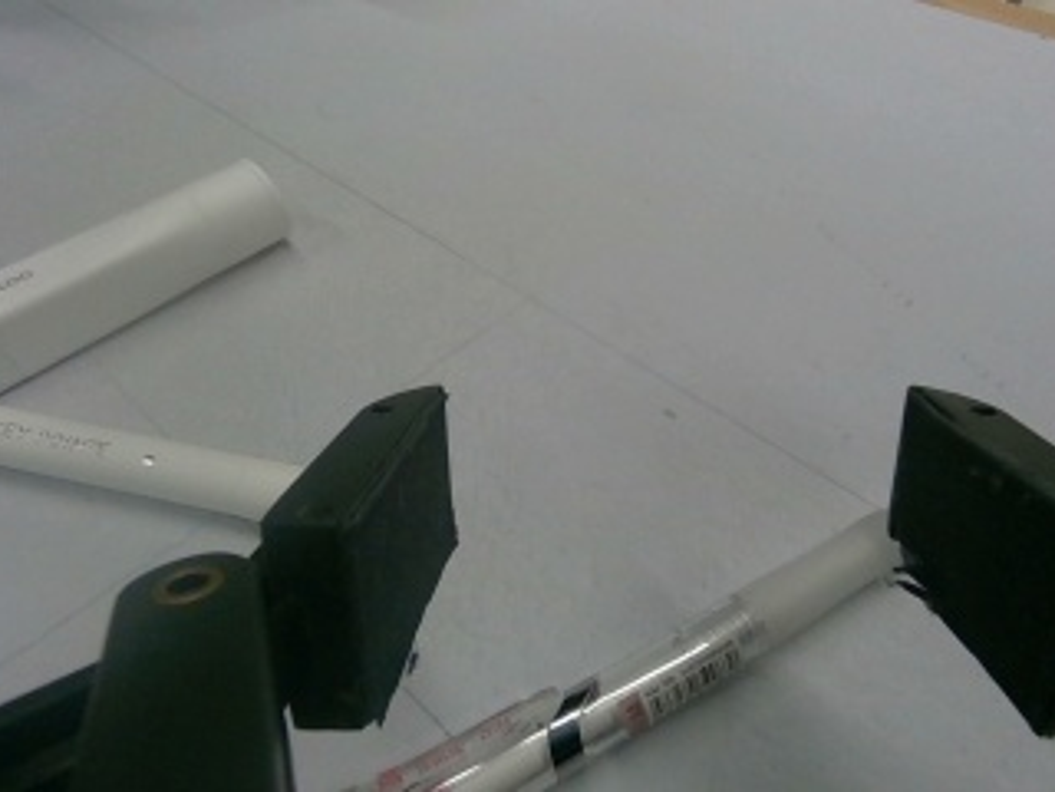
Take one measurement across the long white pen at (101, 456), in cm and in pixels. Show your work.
Actual span ≈ 1.2 cm
Opposite edges: (95, 488), (107, 430)
Span in the image = sqrt((107 - 95)^2 + (488 - 430)^2) = 59 px
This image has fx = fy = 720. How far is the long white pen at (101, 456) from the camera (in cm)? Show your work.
Depth = focal length * actual span / span in the image = 720 * 1.2 / 59 = 14.6 cm
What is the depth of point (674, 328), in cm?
19.7
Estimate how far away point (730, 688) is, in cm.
13.0
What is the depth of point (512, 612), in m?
0.141
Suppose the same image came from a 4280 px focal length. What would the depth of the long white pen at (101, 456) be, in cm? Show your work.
Depth = focal length * actual span / span in the image = 4280 * 1.2 / 59 = 87.1 cm
